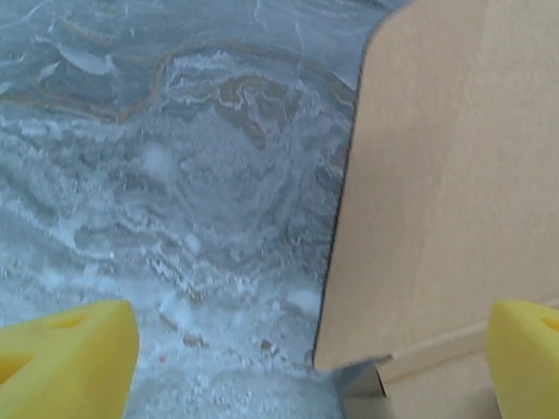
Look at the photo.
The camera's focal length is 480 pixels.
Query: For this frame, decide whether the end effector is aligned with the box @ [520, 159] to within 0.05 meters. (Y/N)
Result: N.
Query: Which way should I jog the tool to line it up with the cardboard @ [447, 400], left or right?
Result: right
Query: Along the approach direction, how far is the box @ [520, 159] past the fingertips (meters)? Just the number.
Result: 0.08
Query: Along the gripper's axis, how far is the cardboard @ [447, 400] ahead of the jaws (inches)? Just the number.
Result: 4
